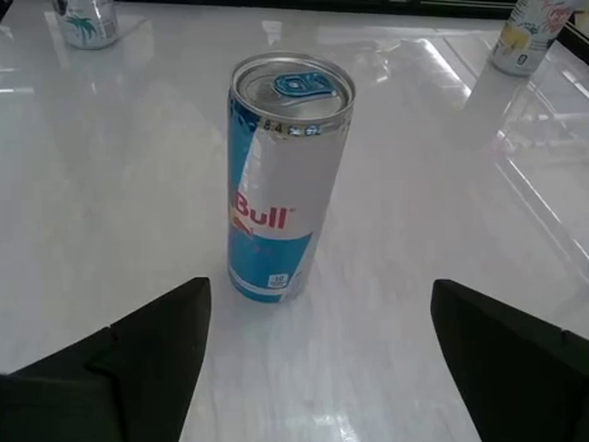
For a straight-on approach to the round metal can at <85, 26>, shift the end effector 21.0cm left and 10.2cm up.
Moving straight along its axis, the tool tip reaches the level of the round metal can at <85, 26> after 34.9cm.
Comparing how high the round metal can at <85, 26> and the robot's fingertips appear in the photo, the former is higher.
